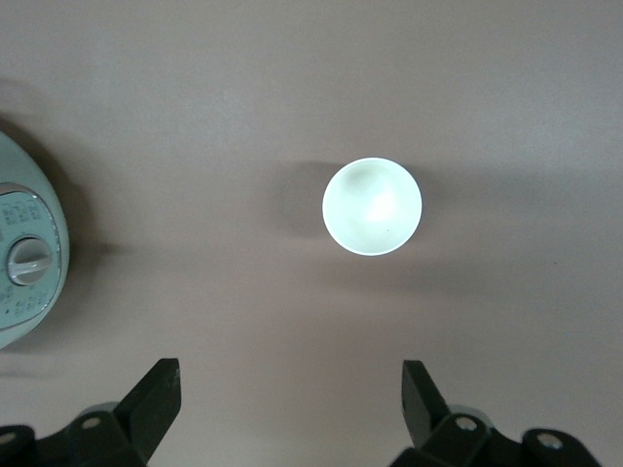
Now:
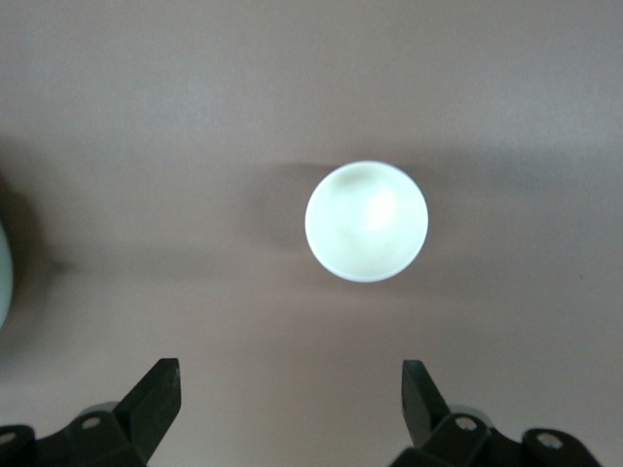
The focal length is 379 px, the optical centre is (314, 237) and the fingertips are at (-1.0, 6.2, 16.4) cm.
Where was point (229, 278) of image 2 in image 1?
[251, 262]
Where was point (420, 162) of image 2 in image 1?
[417, 163]
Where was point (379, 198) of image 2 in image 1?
[382, 192]
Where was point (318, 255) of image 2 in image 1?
[333, 234]
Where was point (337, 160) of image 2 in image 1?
[347, 159]
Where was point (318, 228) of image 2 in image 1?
[332, 216]
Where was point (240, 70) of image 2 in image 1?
[268, 83]
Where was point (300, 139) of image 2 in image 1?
[316, 142]
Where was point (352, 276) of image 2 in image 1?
[360, 252]
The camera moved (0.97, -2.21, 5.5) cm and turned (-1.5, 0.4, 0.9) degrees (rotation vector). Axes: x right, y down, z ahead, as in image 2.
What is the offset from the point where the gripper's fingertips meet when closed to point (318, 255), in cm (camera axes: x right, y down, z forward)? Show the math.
Match in image 1: (333, 234)
Lens distortion: small
Corrected for the turn = (333, 234) rotated by (1.5, -0.4, -0.9) degrees = (330, 224)
Disparity in y = 224 - 255 = -31 px
Pixels from centre = 224 - 237 = -13 px
Depth = (focal length × move down - pixels from centre × move ahead) / disparity = (379 × (-2.21) - (-13) × 5.5) / (-31) = (-837.59 - (-71.5)) / (-31) = -766.09 / (-31) = 24.7 cm
Right of the camera = (x - centre x) × depth / focal length = (318 - 314) × 24.7 / 379 = 0.3 cm
Down from the camera = (y - centre y) × depth / focal length = (255 - 237) × 24.7 / 379 = 1.2 cm
From the fingertips = (right, down, depth) - fingertips = (0.3, 1.2, 24.7) - (-1.0, 6.2, 16.4) = (1.3, -5.0, 8.3) cm
Between the fingers? no
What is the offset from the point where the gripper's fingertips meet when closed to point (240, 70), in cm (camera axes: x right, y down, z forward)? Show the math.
Match in image 1: (268, 83)
Lens distortion: small
Corrected for the turn = (268, 83) rotated by (1.5, -0.4, -0.9) degrees = (262, 72)
Disparity in x = 262 - 240 = 22 px
Pixels from centre = 262 - 314 = -52 px
Depth = (focal length × move right - pixels from centre × move ahead) / disparity = (379 × 0.97 - (-52) × 5.5) / 22 = (367.63 - (-286)) / 22 = 653.63 / 22 = 29.7 cm
Right of the camera = (x - centre x) × depth / focal length = (240 - 314) × 29.7 / 379 = -5.8 cm
Down from the camera = (y - centre y) × depth / focal length = (70 - 237) × 29.7 / 379 = -13.1 cm
From the fingertips = (right, down, depth) - fingertips = (-5.8, -13.1, 29.7) - (-1.0, 6.2, 16.4) = (-4.8, -19.3, 13.3) cm
Between the fingers? no
